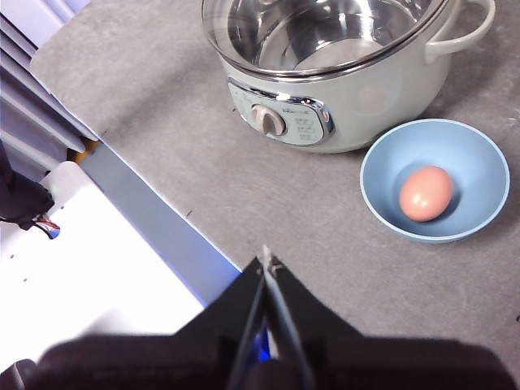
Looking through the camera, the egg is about 13.3 inches away.
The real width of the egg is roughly 1.7 inches.
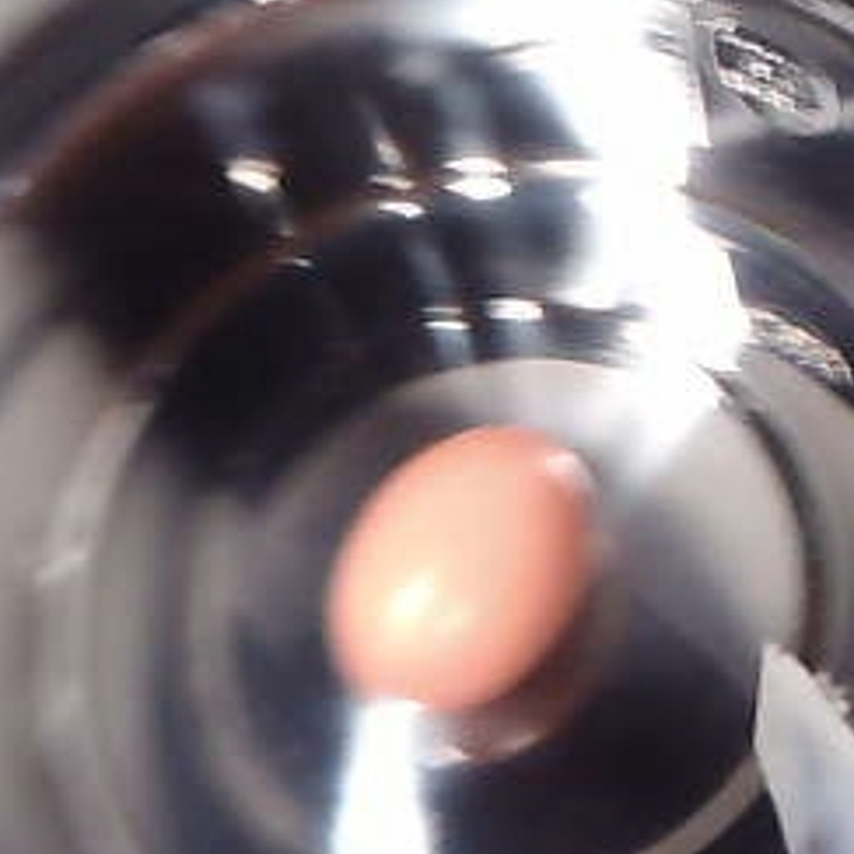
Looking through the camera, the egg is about 11.3 inches away.
